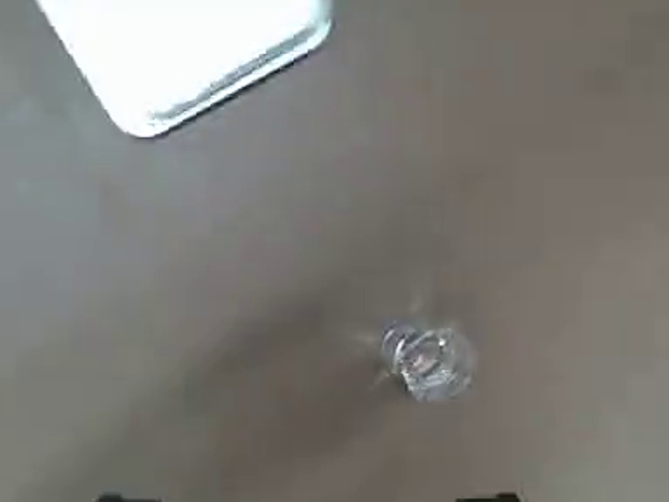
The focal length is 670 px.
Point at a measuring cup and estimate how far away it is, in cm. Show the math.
Pixel: (423, 360)
Edge pixels: (427, 325), (427, 400)
Apparent size = 400 − 325 = 75 px
Actual size ≈ 5.7 cm
Distance = focal length × actual size / apparent size = 670 × 5.7 / 75 = 50.9 cm
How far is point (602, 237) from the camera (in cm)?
53.6
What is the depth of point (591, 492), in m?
0.57
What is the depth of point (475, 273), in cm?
50.8
